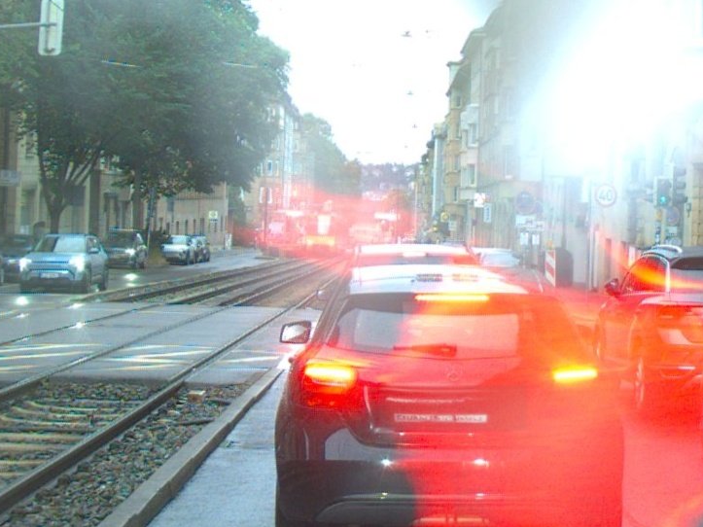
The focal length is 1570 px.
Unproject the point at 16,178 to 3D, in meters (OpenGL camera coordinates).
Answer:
(-13.53, 3.29, -64.41)

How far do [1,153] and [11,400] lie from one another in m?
53.9

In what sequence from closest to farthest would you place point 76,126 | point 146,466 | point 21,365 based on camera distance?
point 146,466 < point 21,365 < point 76,126

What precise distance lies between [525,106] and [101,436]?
60.6 metres

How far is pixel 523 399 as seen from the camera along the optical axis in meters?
7.55

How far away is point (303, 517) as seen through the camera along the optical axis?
24.8 feet

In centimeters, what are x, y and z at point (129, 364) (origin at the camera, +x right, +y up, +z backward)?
(-258, -112, -1856)

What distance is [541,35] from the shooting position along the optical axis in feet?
236

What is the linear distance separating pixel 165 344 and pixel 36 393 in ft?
19.1

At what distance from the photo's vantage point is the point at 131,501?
355 inches

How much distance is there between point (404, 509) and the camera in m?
7.48

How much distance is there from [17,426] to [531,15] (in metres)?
60.6

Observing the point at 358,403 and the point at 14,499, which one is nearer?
the point at 358,403

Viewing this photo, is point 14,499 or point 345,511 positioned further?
point 14,499

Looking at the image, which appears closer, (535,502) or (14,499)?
(535,502)

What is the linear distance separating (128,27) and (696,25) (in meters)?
26.9

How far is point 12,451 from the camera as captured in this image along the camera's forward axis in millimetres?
12502

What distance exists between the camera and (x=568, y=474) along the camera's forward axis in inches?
297

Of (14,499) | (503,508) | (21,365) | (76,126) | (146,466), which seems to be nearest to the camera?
(503,508)

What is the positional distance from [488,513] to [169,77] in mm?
50153

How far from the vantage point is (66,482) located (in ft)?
34.5

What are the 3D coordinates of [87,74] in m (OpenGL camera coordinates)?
(-8.99, 6.19, -54.31)

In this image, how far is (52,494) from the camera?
10.1m
